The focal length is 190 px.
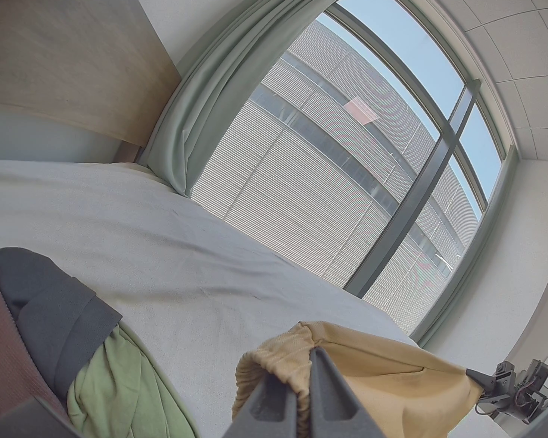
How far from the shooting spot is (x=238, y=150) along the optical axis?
1056 mm

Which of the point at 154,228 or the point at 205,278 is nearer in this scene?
the point at 205,278

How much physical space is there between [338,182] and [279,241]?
0.539 meters

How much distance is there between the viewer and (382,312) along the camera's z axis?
4.093 feet

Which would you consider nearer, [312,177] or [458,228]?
[312,177]

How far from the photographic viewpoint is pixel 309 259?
1.265 m

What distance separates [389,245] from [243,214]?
1.040m

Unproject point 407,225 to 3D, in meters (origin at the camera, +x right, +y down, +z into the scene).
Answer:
(0.964, 0.027, 1.211)

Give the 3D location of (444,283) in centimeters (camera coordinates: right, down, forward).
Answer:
(166.1, 58.9, 138.4)

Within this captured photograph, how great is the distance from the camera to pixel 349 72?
1079mm

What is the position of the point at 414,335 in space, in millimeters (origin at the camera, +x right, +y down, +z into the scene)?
(1330, 1090, 1330)

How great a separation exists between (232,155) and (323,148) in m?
0.540

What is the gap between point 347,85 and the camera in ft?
3.590

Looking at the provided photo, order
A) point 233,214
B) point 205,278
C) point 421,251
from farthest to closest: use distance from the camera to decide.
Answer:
1. point 421,251
2. point 233,214
3. point 205,278

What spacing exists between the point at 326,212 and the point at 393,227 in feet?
1.859

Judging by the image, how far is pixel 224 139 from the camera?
102.7 centimetres

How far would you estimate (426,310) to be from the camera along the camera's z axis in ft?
4.591

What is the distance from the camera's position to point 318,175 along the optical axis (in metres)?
1.175

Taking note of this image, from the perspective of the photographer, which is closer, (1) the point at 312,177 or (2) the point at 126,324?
(2) the point at 126,324

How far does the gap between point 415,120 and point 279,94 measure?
110.0 cm

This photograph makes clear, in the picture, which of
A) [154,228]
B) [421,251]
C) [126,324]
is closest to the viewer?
[126,324]

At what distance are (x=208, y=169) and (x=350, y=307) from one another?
104.2cm

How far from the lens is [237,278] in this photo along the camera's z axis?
18.72 inches
